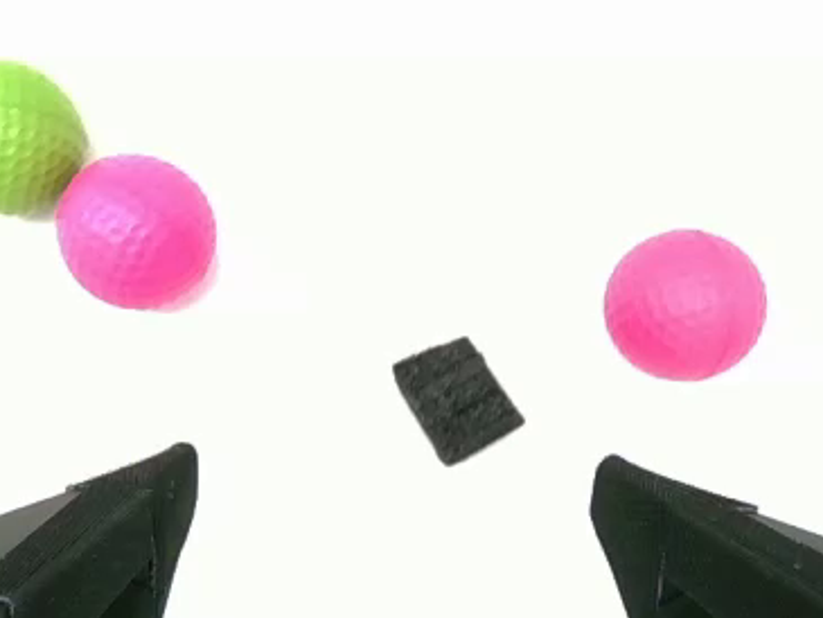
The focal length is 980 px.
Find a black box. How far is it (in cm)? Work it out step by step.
Position in the image: (461, 402)
Edges: (429, 351), (485, 445)
Apparent span = sqrt((485 - 429)^2 + (445 - 351)^2) = 109 px
Actual span ≈ 3.0 cm
Depth = focal length * actual span / apparent span = 980 * 3.0 / 109 = 27.0 cm
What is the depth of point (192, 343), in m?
0.28
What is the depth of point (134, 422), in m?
0.27
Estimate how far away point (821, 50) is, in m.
0.30
